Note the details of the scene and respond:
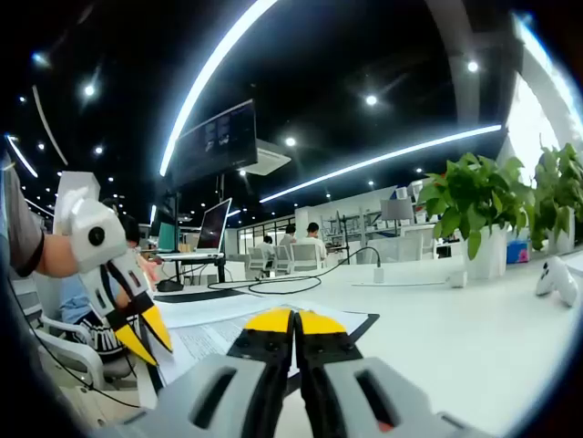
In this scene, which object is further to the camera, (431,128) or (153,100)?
(431,128)

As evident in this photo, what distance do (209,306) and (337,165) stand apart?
15.101ft

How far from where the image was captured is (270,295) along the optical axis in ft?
1.676

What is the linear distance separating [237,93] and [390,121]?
260.9 cm

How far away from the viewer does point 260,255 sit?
458.2 centimetres

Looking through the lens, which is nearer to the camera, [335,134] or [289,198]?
[335,134]

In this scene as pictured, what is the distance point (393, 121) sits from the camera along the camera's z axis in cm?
278.3

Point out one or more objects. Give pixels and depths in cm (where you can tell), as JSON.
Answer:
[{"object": "white controller", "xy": [556, 274]}, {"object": "document", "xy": [215, 333], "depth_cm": 22.3}, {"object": "laptop", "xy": [212, 233], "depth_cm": 84.2}]

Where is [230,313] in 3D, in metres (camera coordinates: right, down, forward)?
(-0.128, 0.181, 0.326)

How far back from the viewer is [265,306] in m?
0.393

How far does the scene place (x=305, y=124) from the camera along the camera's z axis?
3102 mm

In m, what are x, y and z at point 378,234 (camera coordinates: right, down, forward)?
(2.462, 0.404, 5.330)

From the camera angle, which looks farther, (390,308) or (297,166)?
(297,166)

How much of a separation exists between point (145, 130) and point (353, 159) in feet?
14.553

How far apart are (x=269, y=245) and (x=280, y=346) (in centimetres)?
463.0

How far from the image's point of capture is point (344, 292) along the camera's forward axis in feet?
1.571

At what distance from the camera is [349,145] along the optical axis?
146.40 inches

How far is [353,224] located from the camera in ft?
19.231
